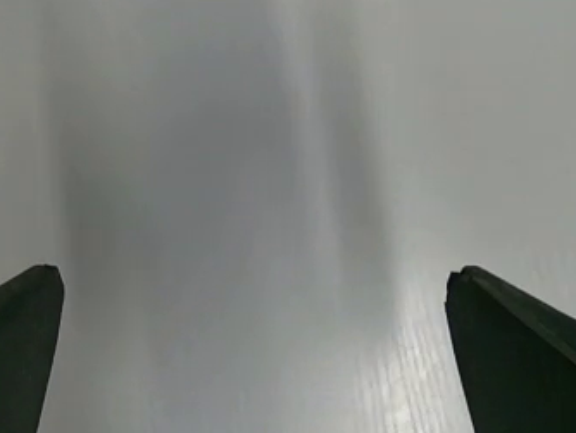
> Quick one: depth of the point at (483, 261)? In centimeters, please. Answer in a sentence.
Looking through the camera, the point at (483, 261) is about 31.9 cm away.
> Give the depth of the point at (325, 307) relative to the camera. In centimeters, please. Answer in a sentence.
In camera coordinates, the point at (325, 307) has a depth of 32.1 cm.
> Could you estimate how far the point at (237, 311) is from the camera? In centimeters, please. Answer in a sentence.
The depth of the point at (237, 311) is 32.3 cm.
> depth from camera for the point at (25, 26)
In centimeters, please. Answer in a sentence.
The estimated depth of the point at (25, 26) from the camera is 33.3 cm.
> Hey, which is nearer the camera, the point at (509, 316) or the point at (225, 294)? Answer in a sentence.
Comparing how far the point at (509, 316) and the point at (225, 294) are from the camera, the nearer is the point at (509, 316).
